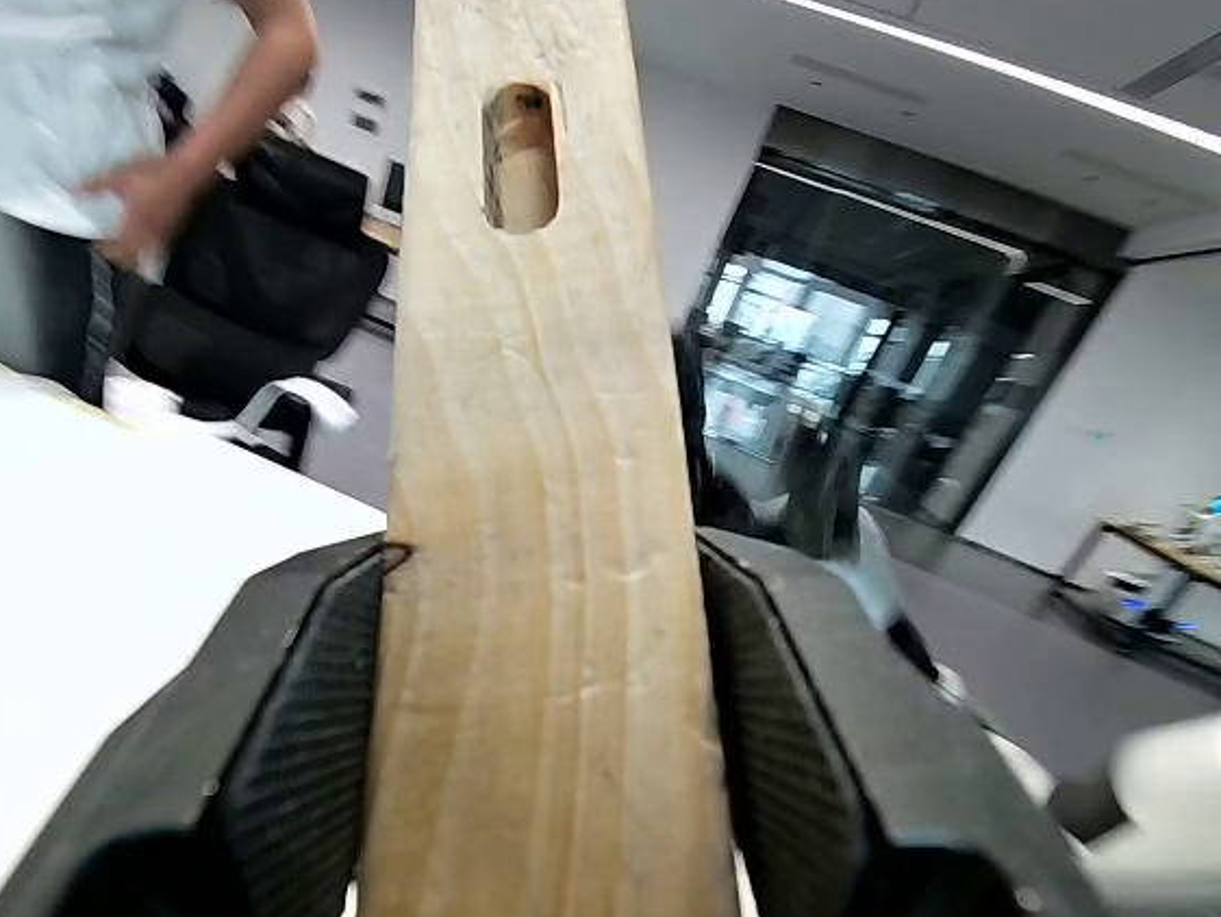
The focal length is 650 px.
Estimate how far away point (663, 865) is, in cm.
6.8
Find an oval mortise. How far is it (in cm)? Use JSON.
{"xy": [518, 120], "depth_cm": 10.6}
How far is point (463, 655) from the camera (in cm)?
7.7
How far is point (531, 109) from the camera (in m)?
0.11
